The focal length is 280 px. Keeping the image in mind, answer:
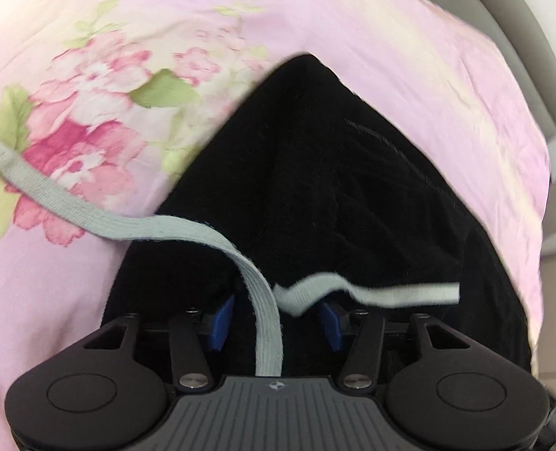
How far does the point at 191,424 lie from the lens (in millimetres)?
44

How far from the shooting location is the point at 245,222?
131 millimetres

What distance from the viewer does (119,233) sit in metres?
0.109

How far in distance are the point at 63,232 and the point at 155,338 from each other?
0.070 meters

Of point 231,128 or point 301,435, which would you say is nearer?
point 301,435

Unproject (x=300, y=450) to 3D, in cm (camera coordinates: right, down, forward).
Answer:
(0.4, 4.2, 3.9)

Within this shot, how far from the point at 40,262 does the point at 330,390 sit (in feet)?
0.421

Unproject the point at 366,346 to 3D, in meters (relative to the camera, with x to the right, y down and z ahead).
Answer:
(0.026, 0.036, 0.074)

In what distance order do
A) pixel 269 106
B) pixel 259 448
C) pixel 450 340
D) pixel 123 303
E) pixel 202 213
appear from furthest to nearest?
pixel 269 106, pixel 202 213, pixel 123 303, pixel 450 340, pixel 259 448

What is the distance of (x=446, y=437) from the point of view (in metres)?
0.035

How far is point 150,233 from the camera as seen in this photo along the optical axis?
0.108 metres

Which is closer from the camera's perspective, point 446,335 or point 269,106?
point 446,335

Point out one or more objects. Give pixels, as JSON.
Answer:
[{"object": "black sweatpants", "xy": [331, 179]}]

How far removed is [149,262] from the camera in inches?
4.32

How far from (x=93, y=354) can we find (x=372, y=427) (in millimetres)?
75

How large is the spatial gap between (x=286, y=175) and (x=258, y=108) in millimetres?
44

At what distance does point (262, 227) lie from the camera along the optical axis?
13.4cm

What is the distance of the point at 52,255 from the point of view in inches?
3.79
